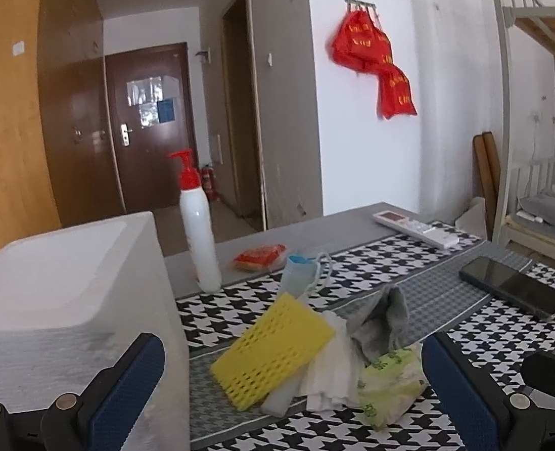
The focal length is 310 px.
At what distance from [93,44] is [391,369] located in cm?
334.9

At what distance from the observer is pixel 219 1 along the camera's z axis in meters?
2.411

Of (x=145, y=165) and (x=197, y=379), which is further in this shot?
(x=145, y=165)

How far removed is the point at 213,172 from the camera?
379.4cm

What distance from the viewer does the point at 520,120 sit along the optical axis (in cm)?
166.3

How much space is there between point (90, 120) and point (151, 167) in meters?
1.434

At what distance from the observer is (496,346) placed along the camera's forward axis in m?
0.258

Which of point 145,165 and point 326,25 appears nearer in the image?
point 326,25

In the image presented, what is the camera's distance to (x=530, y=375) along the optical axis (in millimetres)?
93

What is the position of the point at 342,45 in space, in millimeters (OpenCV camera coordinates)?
(291, -839, 1251)

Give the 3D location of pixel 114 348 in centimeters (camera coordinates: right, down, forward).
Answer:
(-8.1, 5.9, 13.0)

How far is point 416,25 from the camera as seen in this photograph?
1461 mm

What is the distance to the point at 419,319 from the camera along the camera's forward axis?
0.327m

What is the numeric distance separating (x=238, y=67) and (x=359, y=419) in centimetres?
284.8

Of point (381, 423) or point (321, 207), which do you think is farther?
point (321, 207)

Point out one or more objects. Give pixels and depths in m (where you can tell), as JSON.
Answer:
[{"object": "plastic cup", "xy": [302, 273], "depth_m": 0.315}, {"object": "yellow mesh sponge", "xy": [274, 352]}, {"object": "red-capped white pump bottle", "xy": [201, 236], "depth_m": 0.403}, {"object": "green tissue pack", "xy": [390, 382], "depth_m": 0.214}, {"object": "grey sock", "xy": [383, 322], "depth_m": 0.291}, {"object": "red packet", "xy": [259, 256], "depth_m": 0.476}]

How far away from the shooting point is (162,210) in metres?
3.679

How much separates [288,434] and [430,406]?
12.5cm
